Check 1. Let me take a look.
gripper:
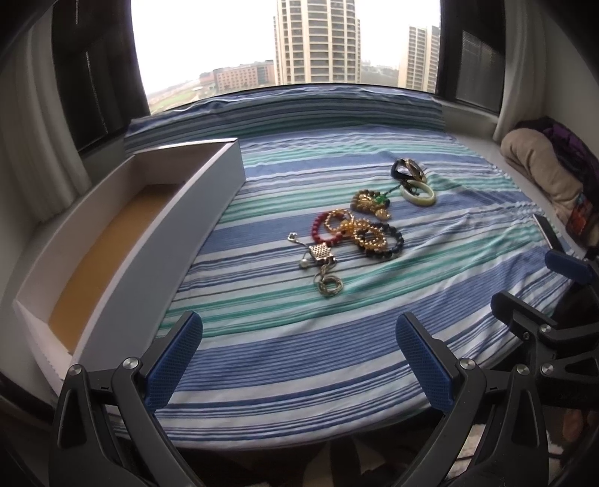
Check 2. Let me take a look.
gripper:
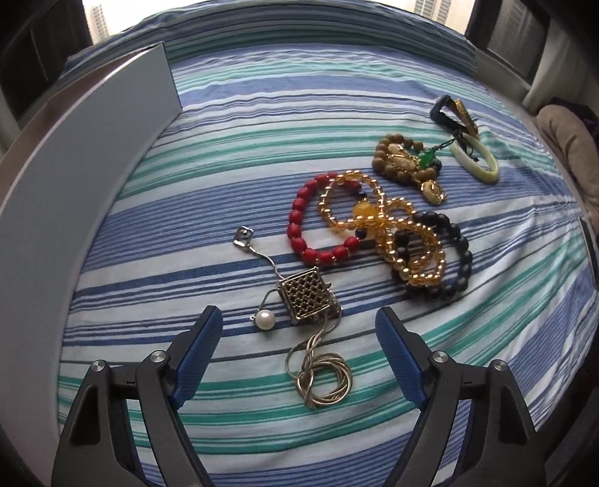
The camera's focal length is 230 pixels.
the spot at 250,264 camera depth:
14 centimetres
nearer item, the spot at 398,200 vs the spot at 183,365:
The spot at 183,365
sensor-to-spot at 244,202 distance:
16 centimetres
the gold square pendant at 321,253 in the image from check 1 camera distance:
32 centimetres
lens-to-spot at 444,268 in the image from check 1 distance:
30 centimetres
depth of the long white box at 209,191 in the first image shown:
35 centimetres
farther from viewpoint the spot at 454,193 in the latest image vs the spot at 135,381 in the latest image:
The spot at 454,193 in the latest image
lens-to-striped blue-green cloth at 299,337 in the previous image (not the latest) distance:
25 centimetres
